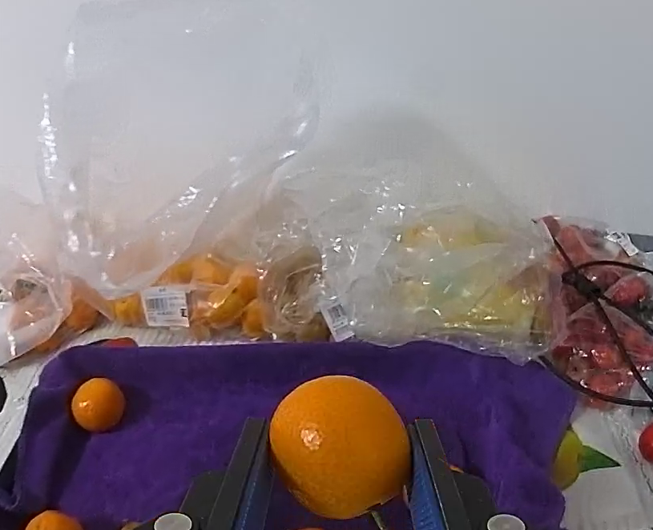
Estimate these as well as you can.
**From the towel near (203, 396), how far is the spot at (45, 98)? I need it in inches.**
9.2 inches.

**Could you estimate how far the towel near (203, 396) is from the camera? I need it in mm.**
349 millimetres.

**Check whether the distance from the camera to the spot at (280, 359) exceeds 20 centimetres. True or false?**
True.

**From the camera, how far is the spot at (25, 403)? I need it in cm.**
36.5 centimetres.

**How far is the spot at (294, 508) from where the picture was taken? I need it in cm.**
26.4 centimetres.

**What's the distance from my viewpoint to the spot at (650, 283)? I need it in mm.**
347 millimetres.

